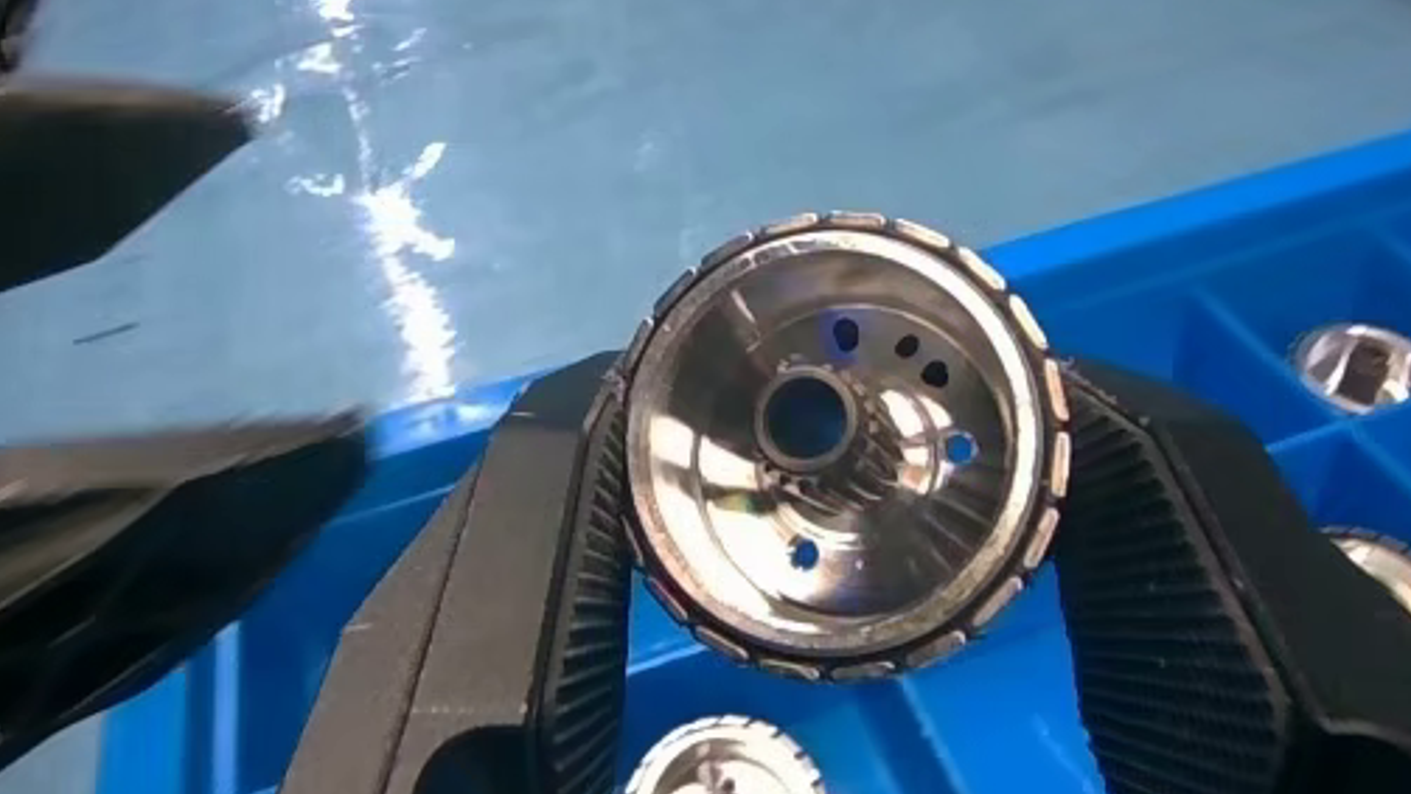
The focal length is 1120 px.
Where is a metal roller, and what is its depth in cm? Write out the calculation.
Location: (851, 447)
Endpoints: (839, 214), (857, 676)
Size in the image = √((857 − 839)² + (676 − 214)²) = 462 px
Actual size ≈ 4.0 cm
Depth = focal length × actual size / size in the image = 1120 × 4.0 / 462 = 9.7 cm
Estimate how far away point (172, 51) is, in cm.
51.6
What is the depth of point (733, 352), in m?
0.099
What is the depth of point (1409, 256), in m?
0.263
